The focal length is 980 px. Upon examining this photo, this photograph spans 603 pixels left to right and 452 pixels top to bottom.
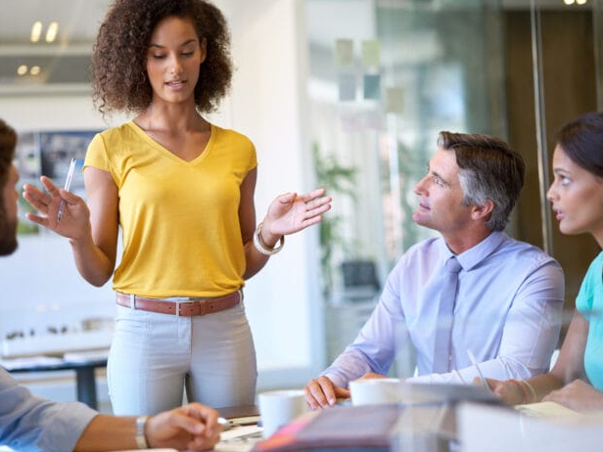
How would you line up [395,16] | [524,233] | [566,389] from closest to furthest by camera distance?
[566,389]
[524,233]
[395,16]

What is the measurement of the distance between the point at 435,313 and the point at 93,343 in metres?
3.45

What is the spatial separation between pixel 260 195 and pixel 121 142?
3.74 metres

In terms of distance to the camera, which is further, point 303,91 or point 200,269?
point 303,91

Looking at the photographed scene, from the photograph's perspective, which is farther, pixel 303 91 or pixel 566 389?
pixel 303 91

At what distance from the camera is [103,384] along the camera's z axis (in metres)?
5.85

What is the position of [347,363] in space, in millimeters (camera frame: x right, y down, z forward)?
(106, 313, 2230)

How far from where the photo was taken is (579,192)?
2.19 meters

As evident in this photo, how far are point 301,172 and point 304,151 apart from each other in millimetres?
149

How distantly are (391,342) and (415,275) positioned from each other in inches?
8.0

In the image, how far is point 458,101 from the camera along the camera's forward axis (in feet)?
19.3

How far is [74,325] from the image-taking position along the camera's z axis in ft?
18.4

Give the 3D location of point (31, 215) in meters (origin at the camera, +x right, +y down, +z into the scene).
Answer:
(-0.52, -0.02, 1.87)

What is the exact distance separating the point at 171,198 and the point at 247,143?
11.9 inches

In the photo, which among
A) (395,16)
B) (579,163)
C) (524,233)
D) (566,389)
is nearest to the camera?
(566,389)

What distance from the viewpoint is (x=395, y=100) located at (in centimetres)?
611

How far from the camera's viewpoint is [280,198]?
7.86 feet

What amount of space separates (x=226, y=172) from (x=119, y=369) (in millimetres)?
550

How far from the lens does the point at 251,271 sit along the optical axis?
2569mm

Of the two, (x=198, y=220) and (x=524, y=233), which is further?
(x=524, y=233)

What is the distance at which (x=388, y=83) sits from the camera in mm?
6076

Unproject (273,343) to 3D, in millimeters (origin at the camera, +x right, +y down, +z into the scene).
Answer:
(-178, 753, 6241)

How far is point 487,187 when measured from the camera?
2.49m
